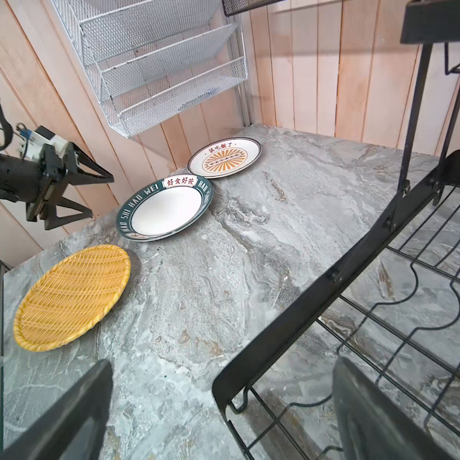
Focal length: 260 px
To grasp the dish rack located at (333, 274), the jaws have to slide right.
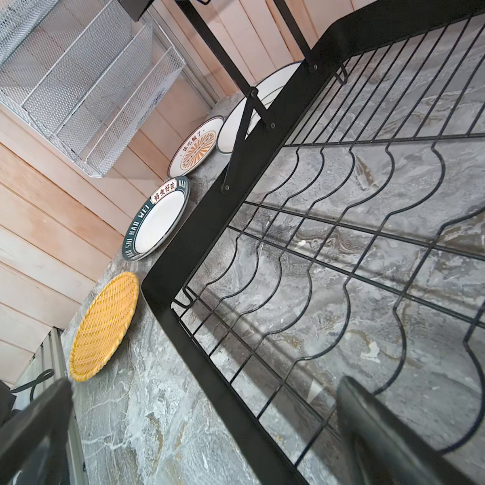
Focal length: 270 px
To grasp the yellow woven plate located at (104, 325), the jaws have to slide left.
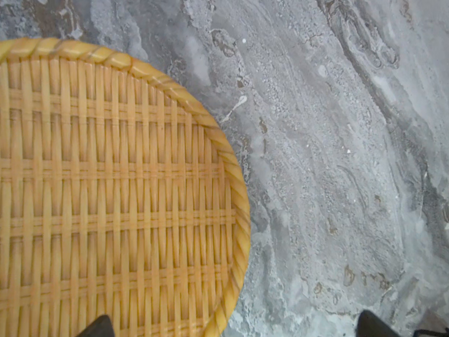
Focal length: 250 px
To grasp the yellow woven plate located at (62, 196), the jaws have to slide left.
